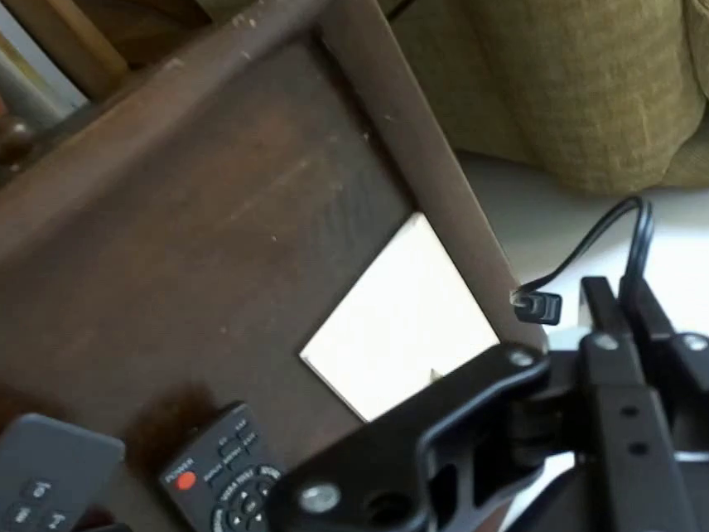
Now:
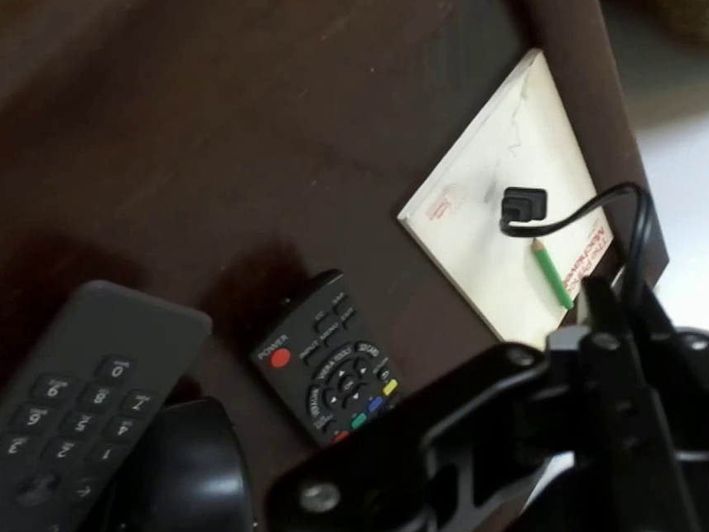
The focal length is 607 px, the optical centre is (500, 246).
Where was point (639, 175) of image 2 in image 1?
hidden
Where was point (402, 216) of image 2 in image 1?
[303, 354]
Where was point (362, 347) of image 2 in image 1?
[264, 470]
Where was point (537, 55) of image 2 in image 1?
[420, 218]
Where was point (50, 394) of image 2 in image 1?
out of view
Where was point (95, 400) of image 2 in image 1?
[17, 519]
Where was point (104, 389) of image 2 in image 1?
[26, 508]
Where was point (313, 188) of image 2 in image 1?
[222, 334]
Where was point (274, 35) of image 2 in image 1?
[191, 218]
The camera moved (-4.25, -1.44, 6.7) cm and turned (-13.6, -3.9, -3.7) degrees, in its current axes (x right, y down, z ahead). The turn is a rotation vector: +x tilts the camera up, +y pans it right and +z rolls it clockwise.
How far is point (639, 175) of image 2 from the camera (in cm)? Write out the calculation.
Match in image 1: hidden, so can't triangulate
Depth ≈ 41.3 cm
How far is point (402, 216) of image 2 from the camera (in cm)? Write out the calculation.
Match in image 1: (303, 354)
Lens distortion: small
With the camera's turn undone = (303, 354) rotated by (13.6, 3.9, 3.7) degrees = (348, 197)
Shift in x = 348 - 402 = -54 px
Pixels from centre = 348 - 500 = -152 px
Depth = (focal length × move right - pixels from centre × move ahead) / shift = (607 × (-4.25) - (-152) × 6.7) / (-54) = (-2579.75 - (-1018.4)) / (-54) = -1561.35 / (-54) = 28.9 cm
